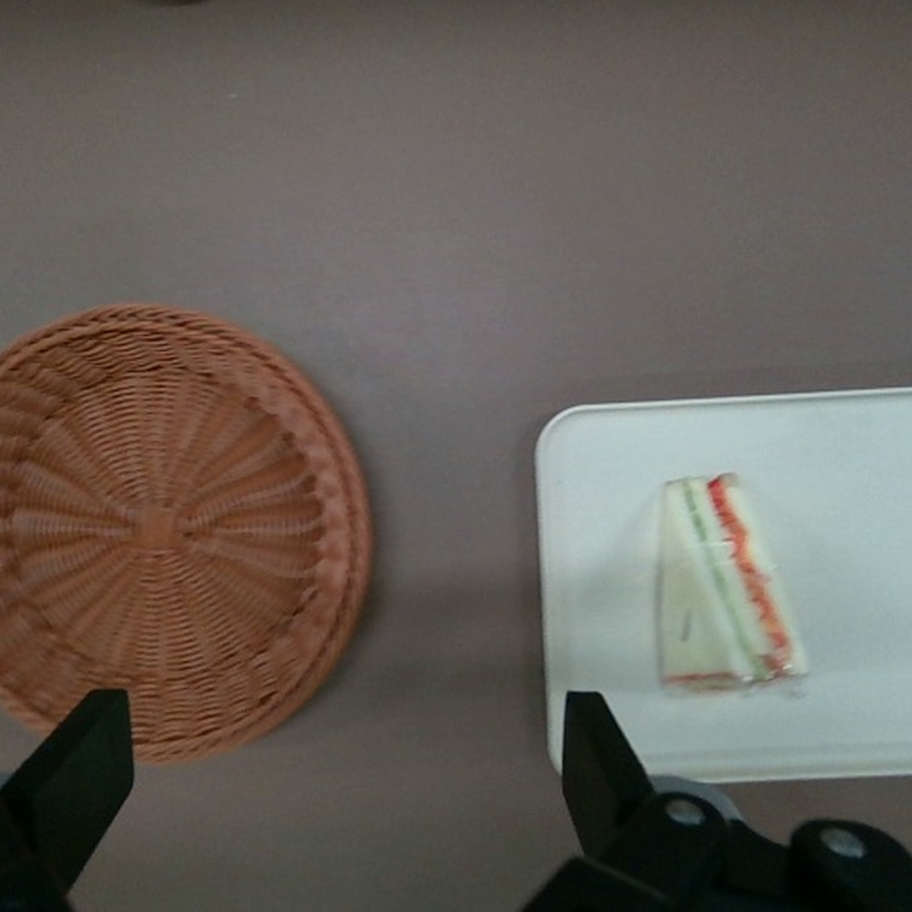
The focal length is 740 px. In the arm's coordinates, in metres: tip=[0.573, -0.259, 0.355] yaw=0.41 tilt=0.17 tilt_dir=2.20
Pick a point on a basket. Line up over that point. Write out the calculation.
Basket: at (149, 542)
Spot straight below the gripper: (407, 538)
Offset right in the picture: about -0.179 m
Offset up in the picture: about -0.001 m
Picture right, in the arm's axes = (cos(yaw), sin(yaw)) = (cos(0.41), sin(0.41)) = (0.917, 0.399)
Picture up, in the arm's axes = (-sin(yaw), cos(yaw)) = (-0.399, 0.917)
Move = offset right * picture right + offset up * picture up = -0.179 * (0.917, 0.399) + (-0.001) * (-0.399, 0.917) = (-0.164, -0.072) m
Goal = tip + move = (0.573, -0.259) + (-0.164, -0.072) = (0.409, -0.331) m
Length of the move = sqrt((-0.164)^2 + (-0.072)^2) = 0.179 m
Lined up already (within 0.02 m)? 0.179 >= 0.02, so no
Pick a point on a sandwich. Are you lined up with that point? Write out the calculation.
Sandwich: at (724, 605)
Spot straight below the gripper: (407, 538)
Offset right in the picture: about 0.217 m
Offset up in the picture: about -0.048 m
Picture right, in the arm's axes = (cos(yaw), sin(yaw)) = (cos(0.41), sin(0.41)) = (0.917, 0.399)
Picture up, in the arm's axes = (-sin(yaw), cos(yaw)) = (-0.399, 0.917)
Move = offset right * picture right + offset up * picture up = 0.217 * (0.917, 0.399) + (-0.048) * (-0.399, 0.917) = (0.218, 0.043) m
Goal = tip + move = (0.573, -0.259) + (0.218, 0.043) = (0.791, -0.216) m
Length of the move = sqrt(0.218^2 + 0.043^2) = 0.222 m
Lined up (within 0.02 m)? 0.222 >= 0.02, so no
